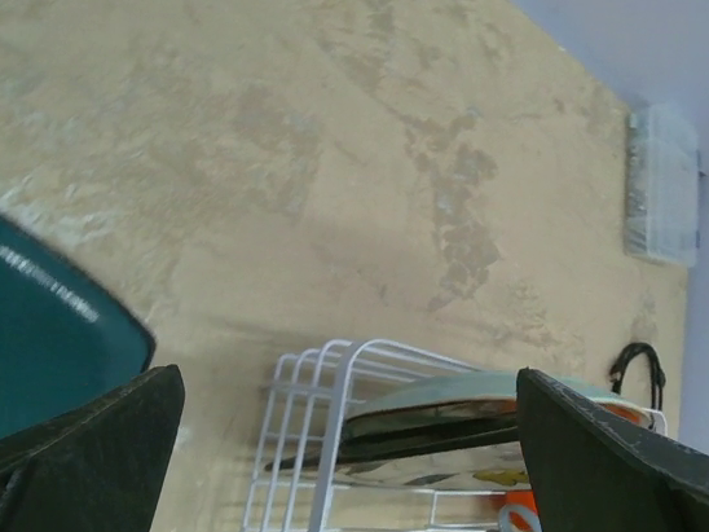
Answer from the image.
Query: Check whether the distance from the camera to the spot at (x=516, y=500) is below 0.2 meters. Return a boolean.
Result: False
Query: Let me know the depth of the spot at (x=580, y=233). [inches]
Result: Approximately 25.8 inches.
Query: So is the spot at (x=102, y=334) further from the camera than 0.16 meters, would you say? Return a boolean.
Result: True
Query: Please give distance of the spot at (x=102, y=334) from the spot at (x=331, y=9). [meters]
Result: Approximately 0.294 meters.
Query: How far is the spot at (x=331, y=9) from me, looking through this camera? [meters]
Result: Approximately 0.435 meters.
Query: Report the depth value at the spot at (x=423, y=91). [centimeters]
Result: Approximately 49.6 centimeters.
